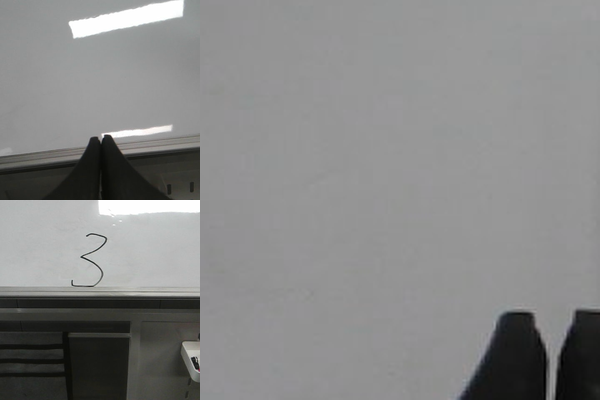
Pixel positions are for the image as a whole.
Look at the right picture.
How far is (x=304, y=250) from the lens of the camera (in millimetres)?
353

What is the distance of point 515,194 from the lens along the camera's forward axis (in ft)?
1.135

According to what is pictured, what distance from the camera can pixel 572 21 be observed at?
363mm

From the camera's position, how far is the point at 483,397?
93mm

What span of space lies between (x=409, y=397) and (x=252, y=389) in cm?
5.5

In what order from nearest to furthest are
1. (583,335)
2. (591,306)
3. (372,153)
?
(583,335), (591,306), (372,153)

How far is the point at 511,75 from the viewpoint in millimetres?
360

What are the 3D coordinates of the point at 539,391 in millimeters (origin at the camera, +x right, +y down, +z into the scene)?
(14, 20, 95)

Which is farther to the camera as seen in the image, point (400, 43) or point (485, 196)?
point (400, 43)

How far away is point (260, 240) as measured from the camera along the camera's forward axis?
0.357m

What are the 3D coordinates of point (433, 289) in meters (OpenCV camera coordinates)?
(0.012, 0.032, 0.341)

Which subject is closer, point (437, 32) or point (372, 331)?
point (372, 331)

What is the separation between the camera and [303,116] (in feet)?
1.213

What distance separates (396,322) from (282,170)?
0.244 feet

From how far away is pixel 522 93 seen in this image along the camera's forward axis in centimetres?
35.7

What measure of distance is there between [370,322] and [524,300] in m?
0.056

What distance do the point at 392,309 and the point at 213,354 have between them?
0.210ft

